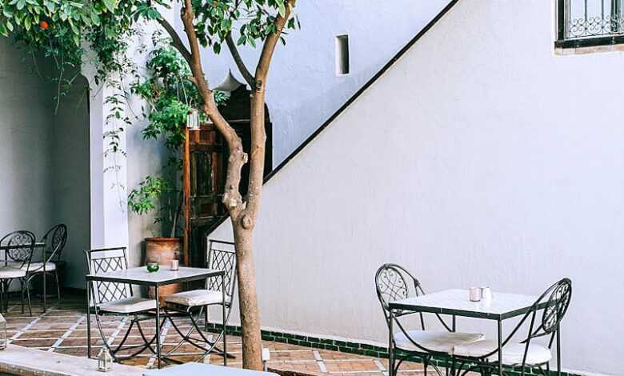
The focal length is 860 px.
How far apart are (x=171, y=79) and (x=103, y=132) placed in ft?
3.09

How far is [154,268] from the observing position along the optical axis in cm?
686

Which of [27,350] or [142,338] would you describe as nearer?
[27,350]

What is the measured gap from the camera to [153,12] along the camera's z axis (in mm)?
5480

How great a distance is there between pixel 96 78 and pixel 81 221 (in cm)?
237

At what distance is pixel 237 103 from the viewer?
9.67 meters

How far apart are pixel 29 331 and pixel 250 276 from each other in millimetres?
3635

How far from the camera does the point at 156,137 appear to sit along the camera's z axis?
9.63 m

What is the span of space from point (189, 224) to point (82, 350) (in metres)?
2.17

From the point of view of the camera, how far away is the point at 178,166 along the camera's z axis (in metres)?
9.88

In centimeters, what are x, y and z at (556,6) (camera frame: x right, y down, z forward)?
(172, -128, 605)

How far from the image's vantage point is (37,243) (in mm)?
10117

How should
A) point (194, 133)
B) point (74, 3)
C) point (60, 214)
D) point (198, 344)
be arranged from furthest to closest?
point (60, 214) → point (194, 133) → point (198, 344) → point (74, 3)

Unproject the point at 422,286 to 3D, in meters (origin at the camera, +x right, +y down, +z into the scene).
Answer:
(0.86, 0.78, 6.74)

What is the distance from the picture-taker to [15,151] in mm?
10594

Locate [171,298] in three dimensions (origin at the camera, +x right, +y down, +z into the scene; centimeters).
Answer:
(-115, 90, 705)

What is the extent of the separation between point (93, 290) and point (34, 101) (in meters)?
4.52

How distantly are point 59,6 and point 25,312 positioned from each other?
16.7 feet

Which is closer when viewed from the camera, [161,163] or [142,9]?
[142,9]

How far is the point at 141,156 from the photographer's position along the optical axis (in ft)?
31.7

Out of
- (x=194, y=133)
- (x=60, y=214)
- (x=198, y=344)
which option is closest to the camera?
(x=198, y=344)

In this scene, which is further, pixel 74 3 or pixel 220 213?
pixel 220 213

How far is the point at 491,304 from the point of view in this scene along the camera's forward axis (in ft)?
17.0
